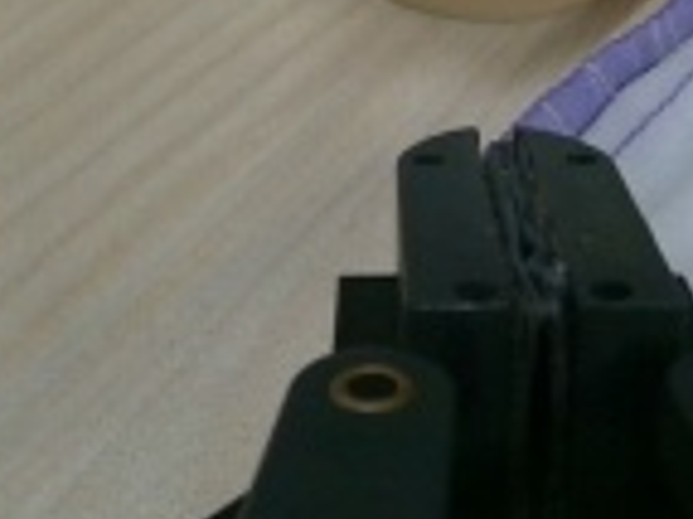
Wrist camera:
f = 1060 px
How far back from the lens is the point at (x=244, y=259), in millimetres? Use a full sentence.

Along the camera's viewing axis, the point at (x=244, y=259) is 162 mm out.

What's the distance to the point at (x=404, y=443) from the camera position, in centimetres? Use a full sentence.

From the lens, the point at (x=404, y=443) is about 6.7 cm away.

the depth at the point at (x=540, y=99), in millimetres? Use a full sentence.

Relative to the camera, the point at (x=540, y=99) sits at a depth of 171 mm.

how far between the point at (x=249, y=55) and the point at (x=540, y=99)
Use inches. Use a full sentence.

Measured point to point, the point at (x=249, y=55) and the point at (x=540, y=99) are 1.9 in apart.

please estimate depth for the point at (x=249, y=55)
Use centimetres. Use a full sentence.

The distance between the lens and the point at (x=249, y=55) is 17.6 cm.

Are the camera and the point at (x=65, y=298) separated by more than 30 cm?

No

